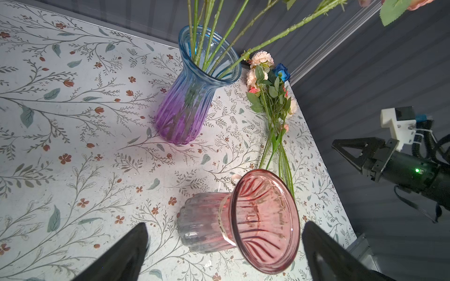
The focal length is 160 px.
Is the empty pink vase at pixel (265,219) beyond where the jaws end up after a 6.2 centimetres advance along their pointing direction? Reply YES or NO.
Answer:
YES
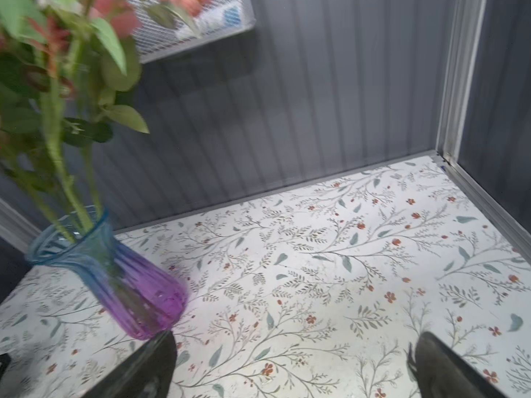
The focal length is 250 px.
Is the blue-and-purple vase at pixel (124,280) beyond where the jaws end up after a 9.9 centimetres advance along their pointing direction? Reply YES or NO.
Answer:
YES
